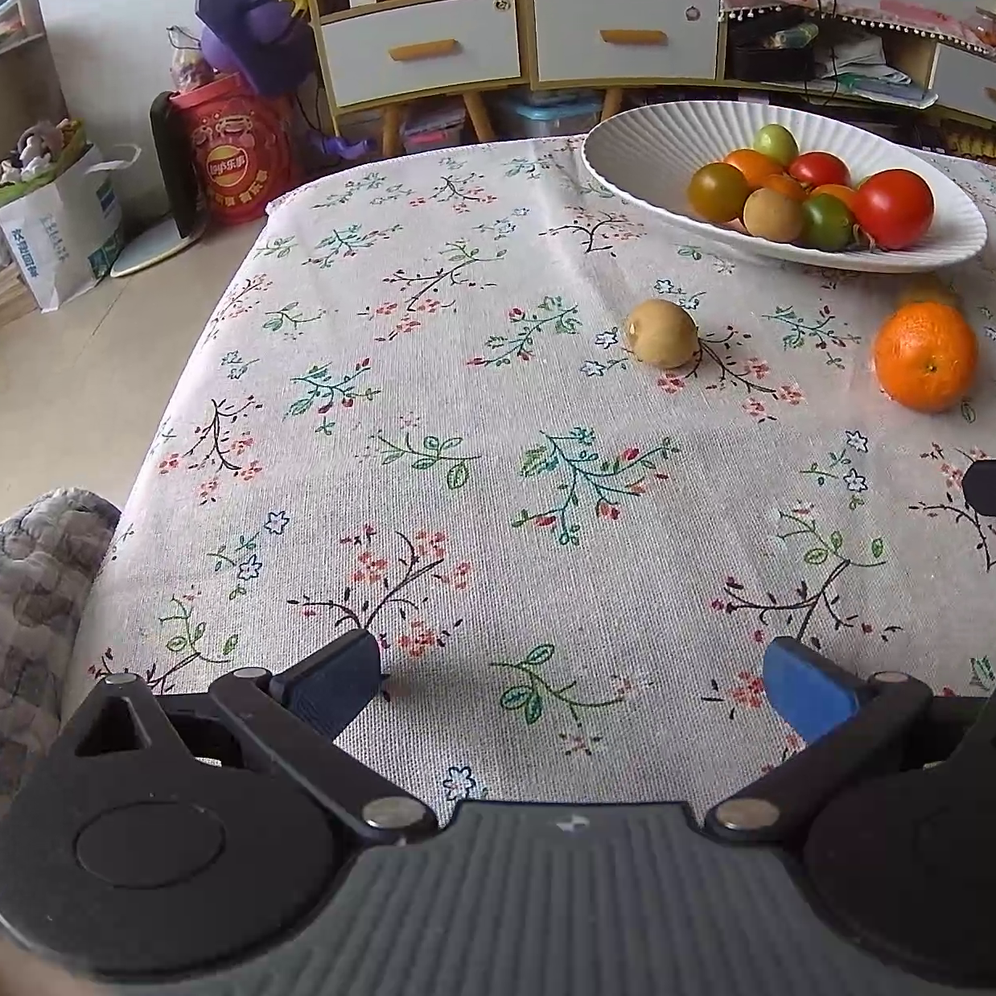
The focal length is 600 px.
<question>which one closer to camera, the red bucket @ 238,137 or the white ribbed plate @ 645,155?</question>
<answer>the white ribbed plate</answer>
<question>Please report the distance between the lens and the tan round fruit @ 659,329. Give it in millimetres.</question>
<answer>about 205mm</answer>
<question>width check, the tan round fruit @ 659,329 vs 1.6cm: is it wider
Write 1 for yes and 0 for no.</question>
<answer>1</answer>
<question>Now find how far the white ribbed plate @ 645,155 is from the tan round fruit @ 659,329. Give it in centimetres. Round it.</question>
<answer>about 15cm</answer>
